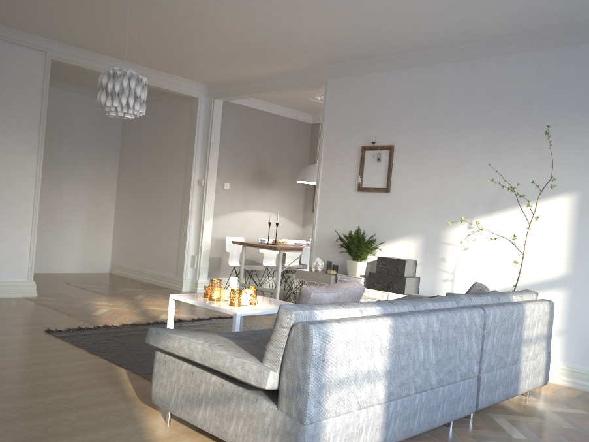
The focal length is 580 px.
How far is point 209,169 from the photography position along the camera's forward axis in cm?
778

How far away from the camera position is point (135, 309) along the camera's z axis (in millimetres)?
6066

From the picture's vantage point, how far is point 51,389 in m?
3.29

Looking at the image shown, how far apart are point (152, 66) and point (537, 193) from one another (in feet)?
15.1

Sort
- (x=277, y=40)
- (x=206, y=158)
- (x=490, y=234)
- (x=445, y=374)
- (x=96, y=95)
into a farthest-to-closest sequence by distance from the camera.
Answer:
(x=96, y=95), (x=206, y=158), (x=277, y=40), (x=490, y=234), (x=445, y=374)

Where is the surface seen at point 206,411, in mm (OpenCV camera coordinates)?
(-403, 871, 2627)

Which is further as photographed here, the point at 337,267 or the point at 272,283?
the point at 272,283

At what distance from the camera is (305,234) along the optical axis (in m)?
9.36

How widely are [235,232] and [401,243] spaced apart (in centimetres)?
336

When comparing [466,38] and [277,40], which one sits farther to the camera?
[277,40]

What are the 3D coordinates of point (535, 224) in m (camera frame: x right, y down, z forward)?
(1.96, 0.03, 4.75)

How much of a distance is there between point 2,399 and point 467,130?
4.17 m

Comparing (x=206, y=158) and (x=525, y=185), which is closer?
(x=525, y=185)

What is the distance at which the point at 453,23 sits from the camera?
15.4 ft

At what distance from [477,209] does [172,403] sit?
3326 millimetres

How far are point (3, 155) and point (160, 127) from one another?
2686 mm

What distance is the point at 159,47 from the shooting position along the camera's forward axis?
614 cm

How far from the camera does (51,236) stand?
8.44 metres

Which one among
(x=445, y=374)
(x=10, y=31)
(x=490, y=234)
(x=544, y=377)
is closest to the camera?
(x=445, y=374)

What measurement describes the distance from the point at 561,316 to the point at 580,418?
3.51 feet

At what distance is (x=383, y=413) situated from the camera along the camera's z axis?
8.52 ft

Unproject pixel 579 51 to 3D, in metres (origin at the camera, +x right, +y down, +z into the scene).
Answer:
(2.24, -1.33, 4.59)

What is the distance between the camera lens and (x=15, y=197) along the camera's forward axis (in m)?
6.14
